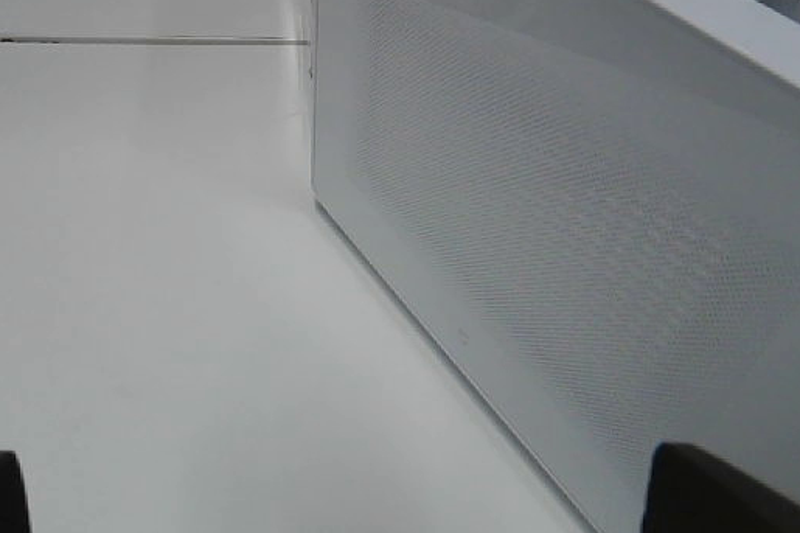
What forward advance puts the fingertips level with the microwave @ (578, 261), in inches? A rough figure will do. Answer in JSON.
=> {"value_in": 8}
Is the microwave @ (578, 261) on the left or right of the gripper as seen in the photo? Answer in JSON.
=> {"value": "right"}
